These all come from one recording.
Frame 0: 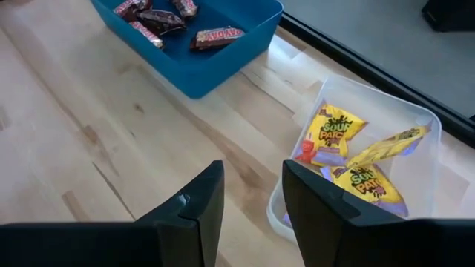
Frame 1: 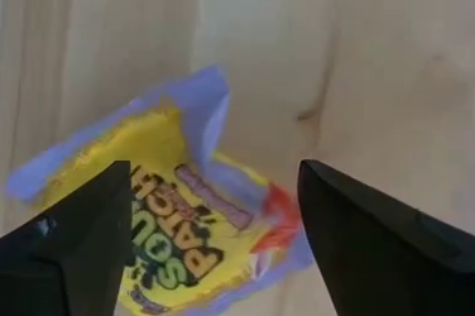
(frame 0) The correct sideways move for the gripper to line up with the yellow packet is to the right.
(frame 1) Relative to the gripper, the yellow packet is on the left.
